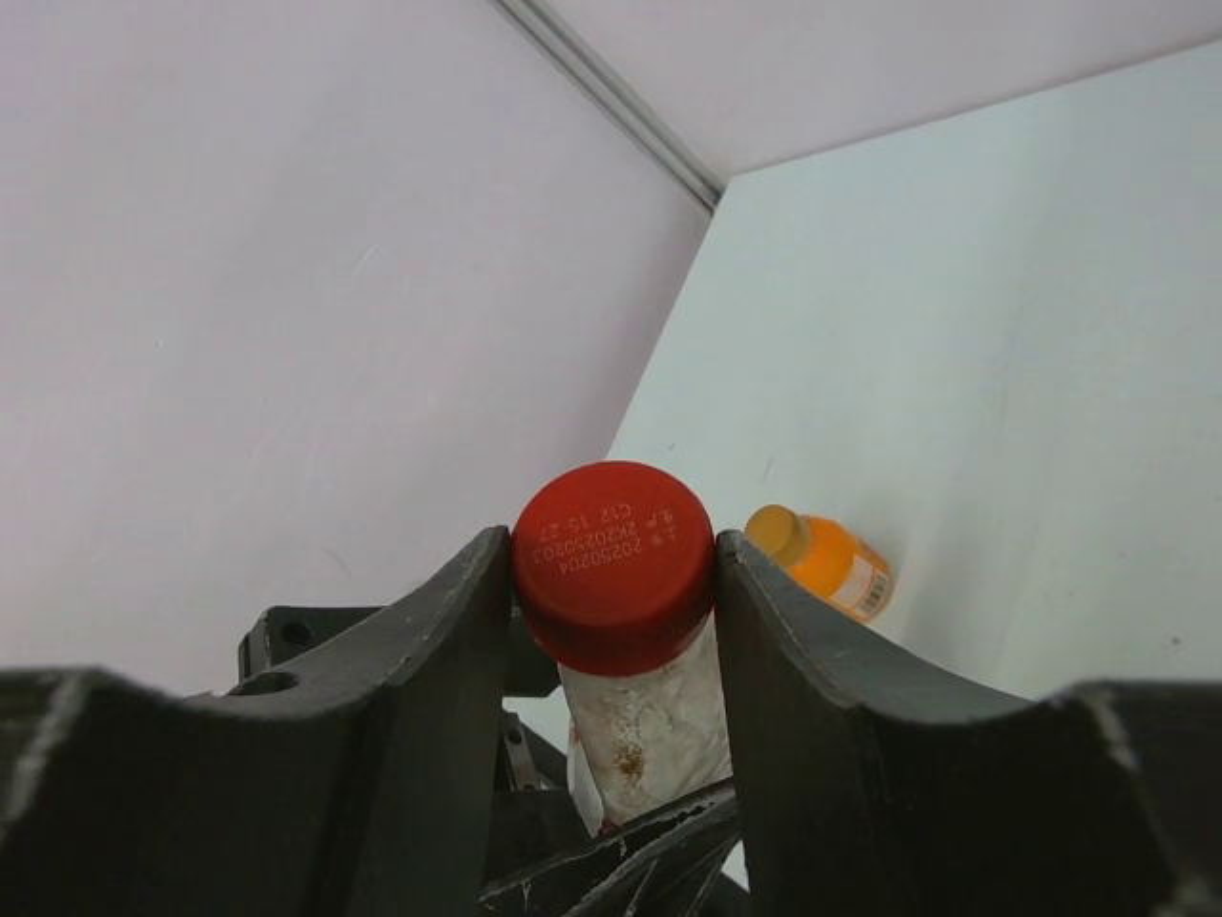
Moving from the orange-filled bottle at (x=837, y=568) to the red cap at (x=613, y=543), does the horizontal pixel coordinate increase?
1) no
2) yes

1) no

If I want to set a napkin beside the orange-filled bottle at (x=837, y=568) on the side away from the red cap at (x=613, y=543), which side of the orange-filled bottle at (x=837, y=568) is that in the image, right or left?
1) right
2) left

1) right

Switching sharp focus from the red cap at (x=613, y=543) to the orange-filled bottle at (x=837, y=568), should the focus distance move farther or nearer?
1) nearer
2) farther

2) farther

